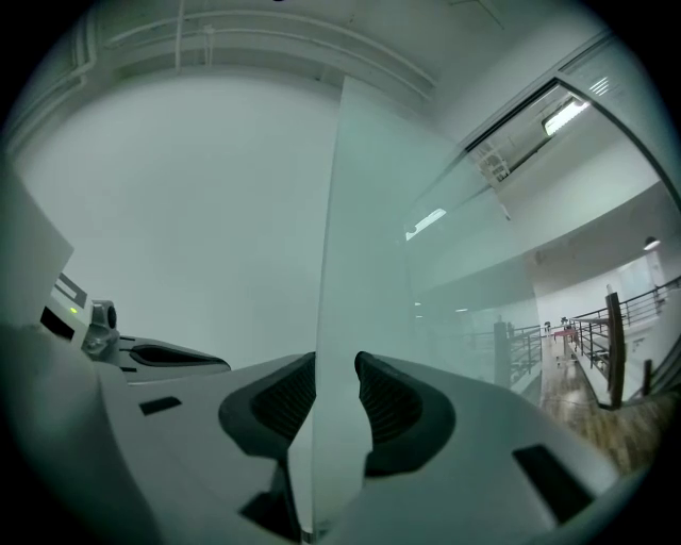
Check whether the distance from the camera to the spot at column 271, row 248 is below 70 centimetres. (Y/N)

Y

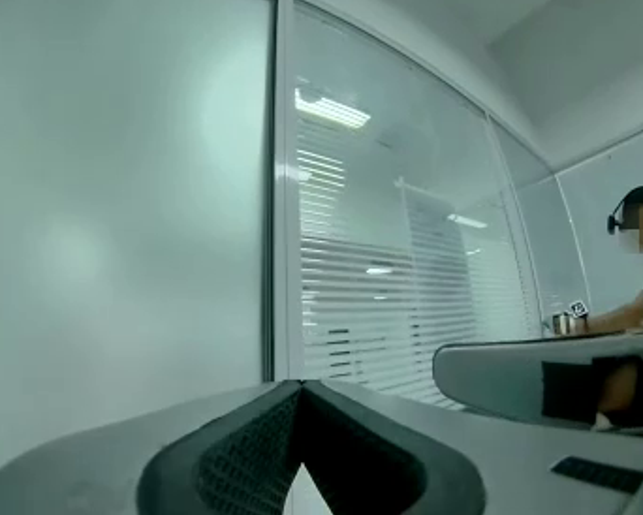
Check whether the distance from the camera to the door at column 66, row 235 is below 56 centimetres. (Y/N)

Y

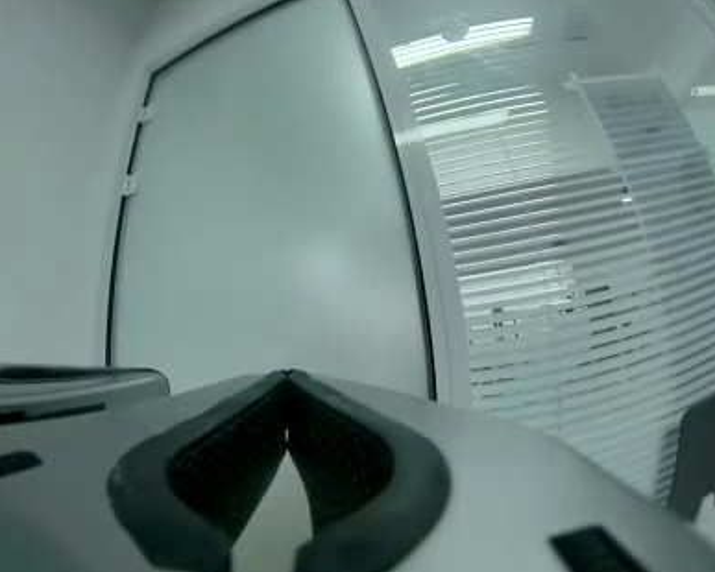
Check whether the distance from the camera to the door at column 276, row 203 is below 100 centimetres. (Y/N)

Y

